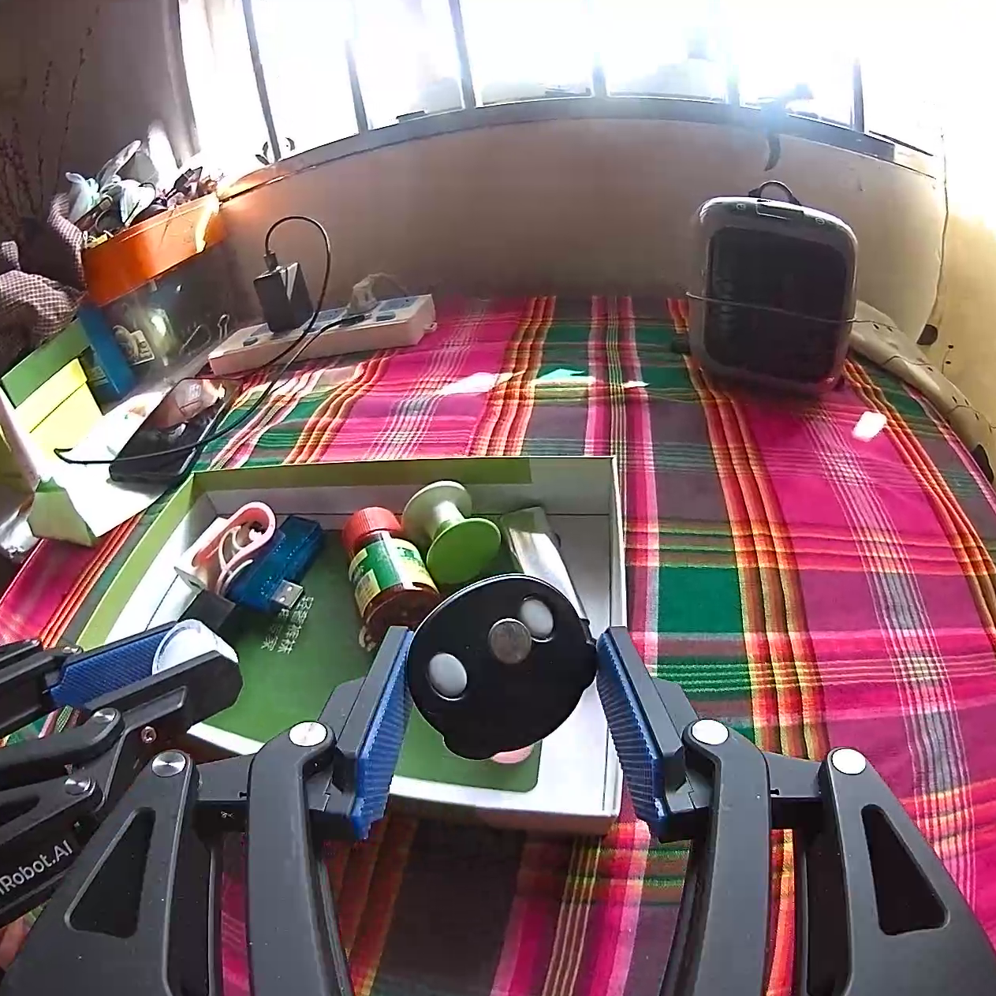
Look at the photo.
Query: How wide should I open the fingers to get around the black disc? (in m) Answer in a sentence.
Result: The real-world width of the black disc is close to 0.044 meters.
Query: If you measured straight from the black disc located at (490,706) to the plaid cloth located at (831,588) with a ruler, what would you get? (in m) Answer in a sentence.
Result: The black disc located at (490,706) and the plaid cloth located at (831,588) are 0.169 meters apart.
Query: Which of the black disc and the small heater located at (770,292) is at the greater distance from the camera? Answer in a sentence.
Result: Between the black disc and the small heater located at (770,292), the more distant from the lens is the small heater.
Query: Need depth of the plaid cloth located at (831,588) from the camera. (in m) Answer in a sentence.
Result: Measured from the camera, the plaid cloth located at (831,588) is 0.182 meters away.
